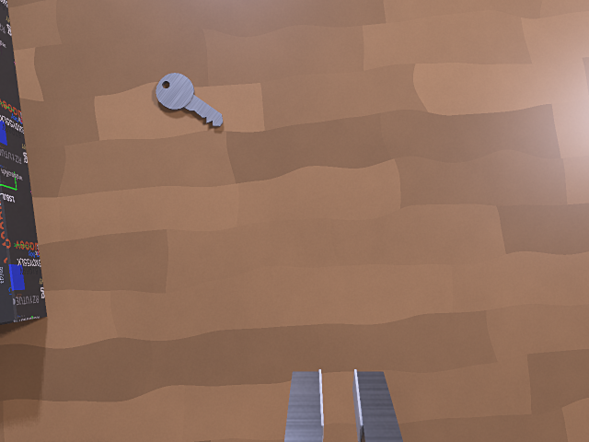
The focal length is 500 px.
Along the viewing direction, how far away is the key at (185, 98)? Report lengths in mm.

Close to 251 mm.

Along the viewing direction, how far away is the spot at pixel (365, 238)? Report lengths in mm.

Close to 248 mm.

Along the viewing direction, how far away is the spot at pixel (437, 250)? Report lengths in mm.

Close to 248 mm.

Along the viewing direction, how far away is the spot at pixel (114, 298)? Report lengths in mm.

Close to 243 mm.

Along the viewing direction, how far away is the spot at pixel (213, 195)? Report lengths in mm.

Close to 249 mm.

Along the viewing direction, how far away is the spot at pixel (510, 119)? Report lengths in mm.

Close to 256 mm.

